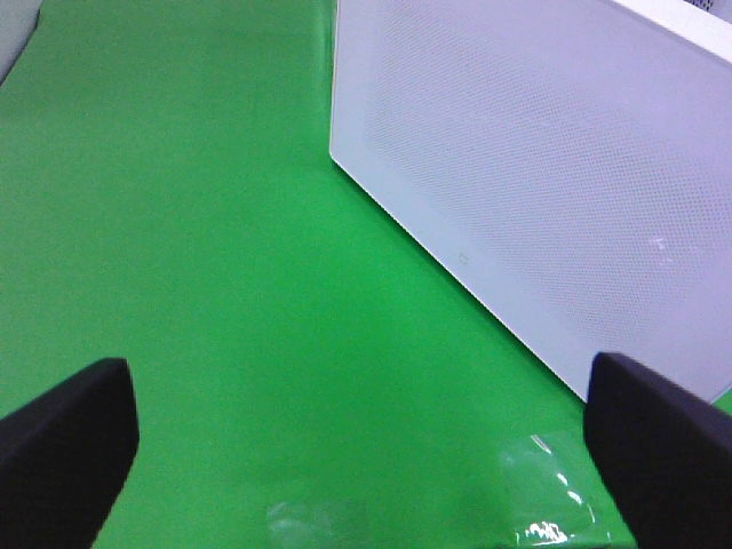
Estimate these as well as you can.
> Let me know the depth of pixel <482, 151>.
37.8 cm
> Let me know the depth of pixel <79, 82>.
62.7 cm
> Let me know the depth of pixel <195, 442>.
36.9 cm
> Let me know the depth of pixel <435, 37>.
36.9 cm
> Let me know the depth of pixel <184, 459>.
36.1 cm
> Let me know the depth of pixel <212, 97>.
62.6 cm
